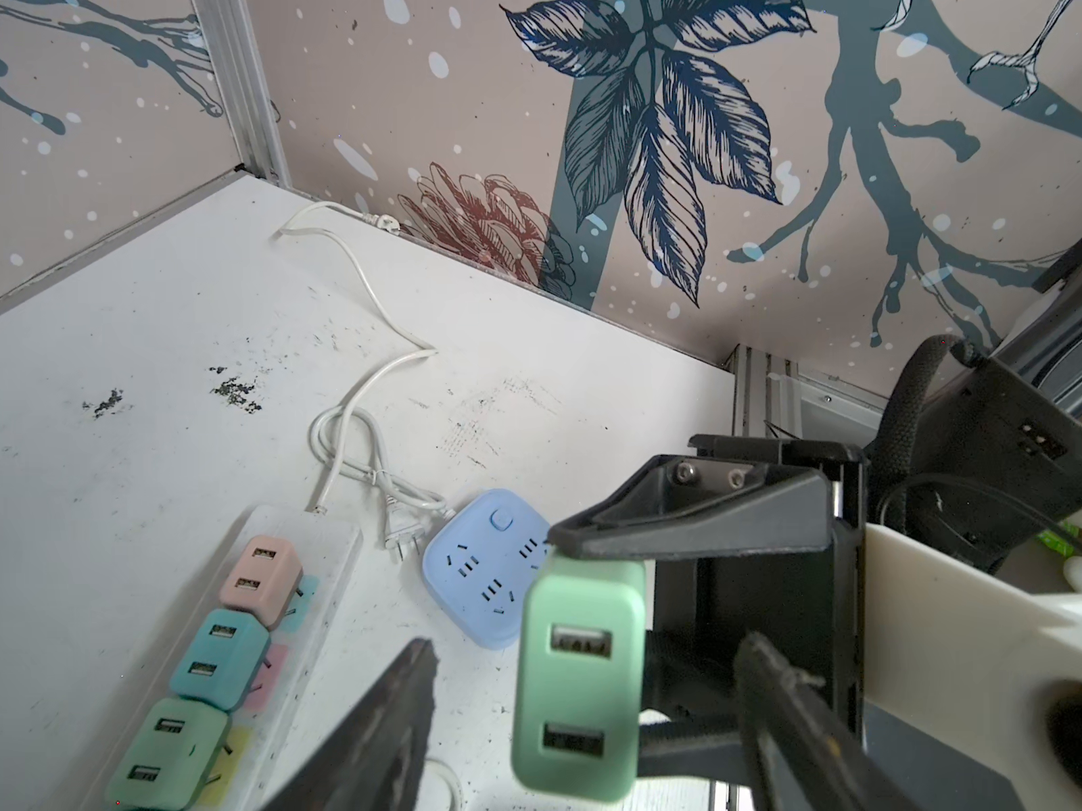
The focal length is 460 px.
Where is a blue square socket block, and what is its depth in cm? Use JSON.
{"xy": [480, 568], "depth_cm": 35.7}
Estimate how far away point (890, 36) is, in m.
0.38
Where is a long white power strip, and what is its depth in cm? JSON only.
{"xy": [331, 561], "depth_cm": 33.4}
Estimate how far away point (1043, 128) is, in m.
0.40
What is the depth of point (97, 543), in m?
0.33
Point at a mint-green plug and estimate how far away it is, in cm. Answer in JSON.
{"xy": [581, 674], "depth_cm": 9.0}
